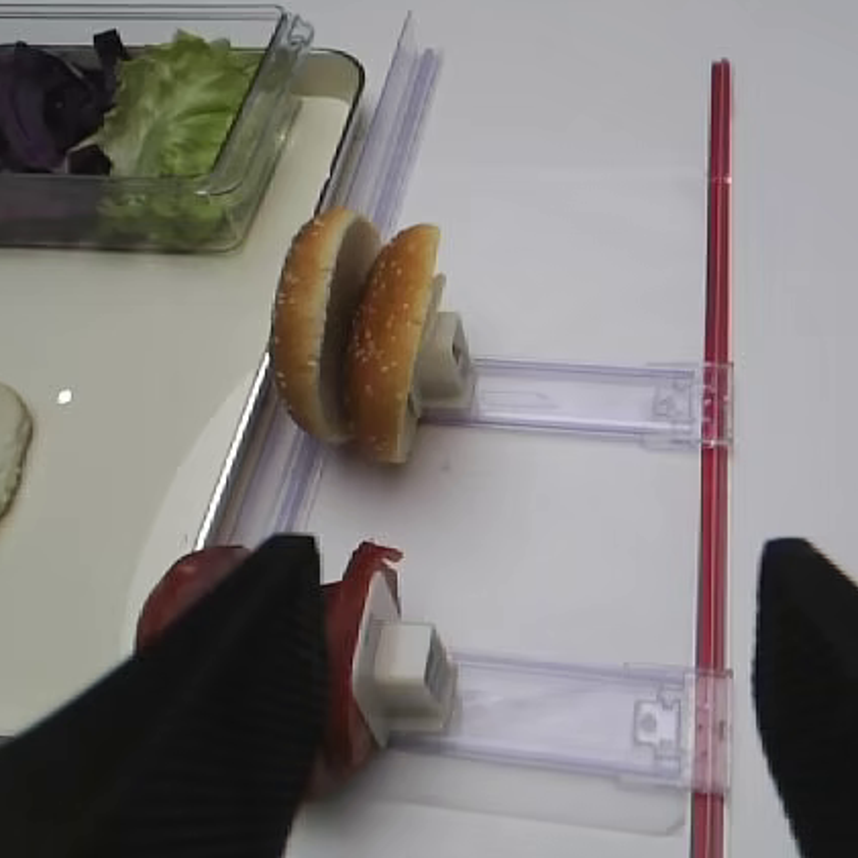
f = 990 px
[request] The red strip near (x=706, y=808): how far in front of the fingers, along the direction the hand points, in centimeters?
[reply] 14.1 cm
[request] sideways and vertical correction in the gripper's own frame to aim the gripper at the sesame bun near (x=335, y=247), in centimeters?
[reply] 7.1 cm left, then 2.5 cm down
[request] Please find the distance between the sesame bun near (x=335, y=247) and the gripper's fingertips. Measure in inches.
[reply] 9.8 in
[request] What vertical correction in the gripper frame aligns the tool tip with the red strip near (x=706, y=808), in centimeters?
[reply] 18.1 cm down
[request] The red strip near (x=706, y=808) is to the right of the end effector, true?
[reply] yep
